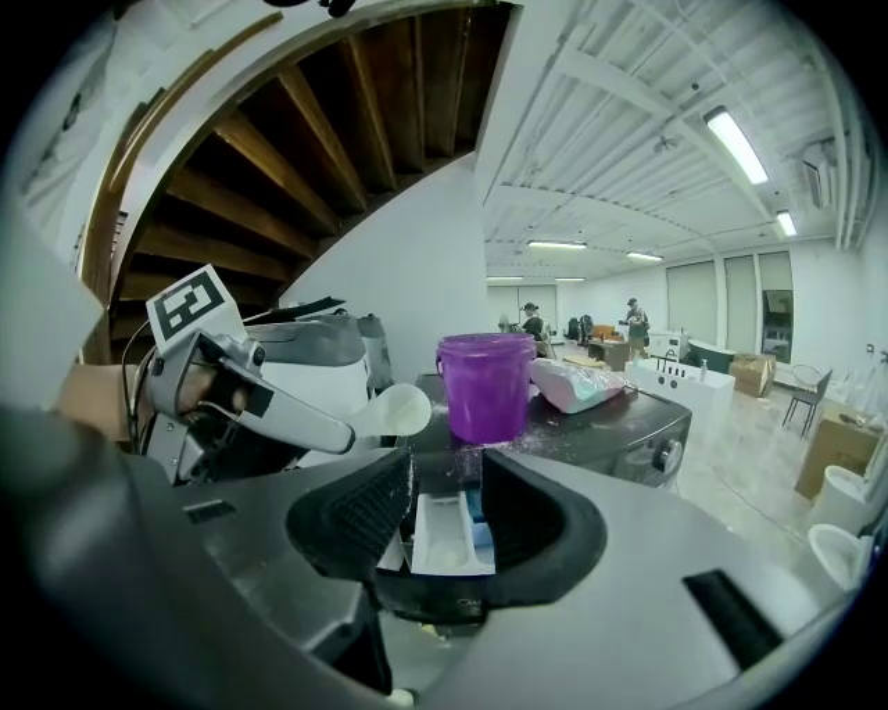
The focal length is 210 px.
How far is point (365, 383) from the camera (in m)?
0.59
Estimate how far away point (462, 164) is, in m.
1.46
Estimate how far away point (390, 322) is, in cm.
162.8
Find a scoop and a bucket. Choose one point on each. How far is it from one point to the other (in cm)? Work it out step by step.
Scoop: at (403, 411), depth ≈ 17.4 cm
Bucket: at (486, 370), depth ≈ 29.1 cm
Difference across the image ≈ 9.6 cm
Depth difference = 29.1 - 17.4 = 11.7 cm
Straight-line distance = √(difference across the image² + depth difference²) = √(9.6² + 11.7²) = 15.1 cm
